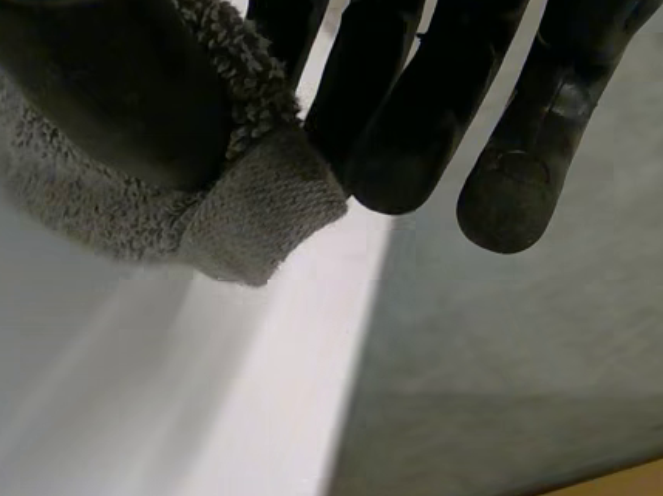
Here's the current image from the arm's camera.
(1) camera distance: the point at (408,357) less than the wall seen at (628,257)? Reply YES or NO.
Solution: NO
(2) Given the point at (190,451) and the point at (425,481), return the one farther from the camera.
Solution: The point at (425,481)
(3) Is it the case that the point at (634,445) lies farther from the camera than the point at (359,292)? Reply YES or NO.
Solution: YES
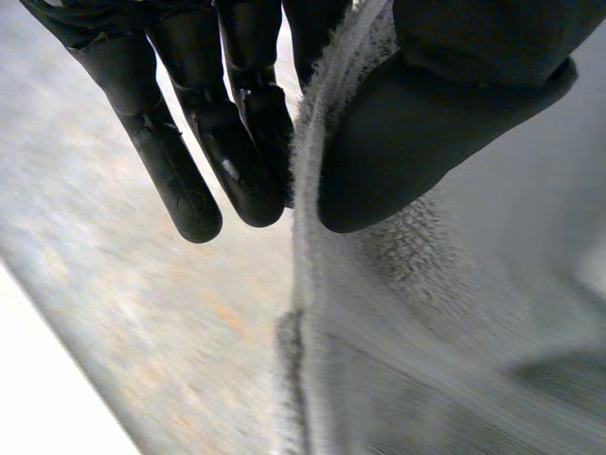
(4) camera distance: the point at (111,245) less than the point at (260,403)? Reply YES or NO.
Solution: NO
